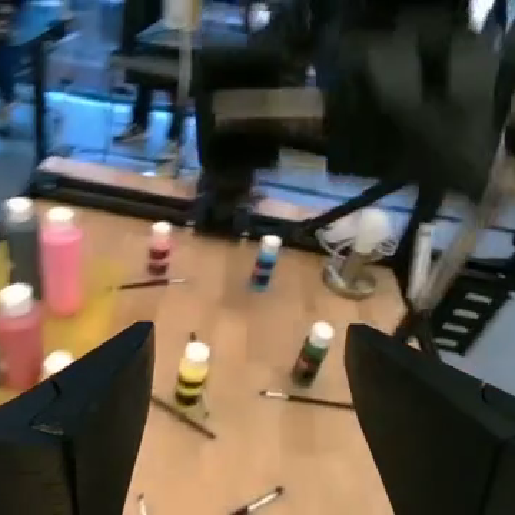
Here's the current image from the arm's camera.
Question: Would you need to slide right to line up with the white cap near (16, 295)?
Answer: no

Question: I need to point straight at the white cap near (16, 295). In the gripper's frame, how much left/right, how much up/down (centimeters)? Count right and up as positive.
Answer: (-20.2, -13.5)

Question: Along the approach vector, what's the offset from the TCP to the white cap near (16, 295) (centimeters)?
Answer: 32.8

